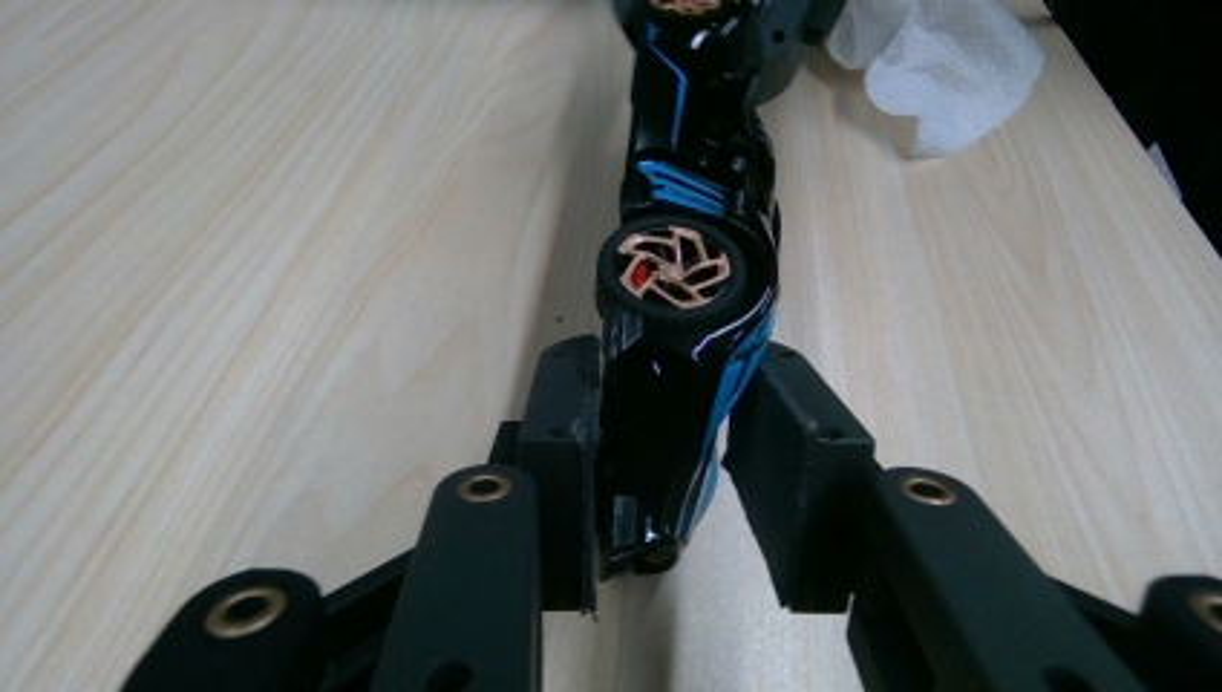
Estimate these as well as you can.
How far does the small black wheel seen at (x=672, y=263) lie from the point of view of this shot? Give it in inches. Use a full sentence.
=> Looking through the camera, the small black wheel seen at (x=672, y=263) is about 3.4in away.
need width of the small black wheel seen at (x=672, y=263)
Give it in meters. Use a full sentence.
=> The breadth of the small black wheel seen at (x=672, y=263) is about 0.020m.
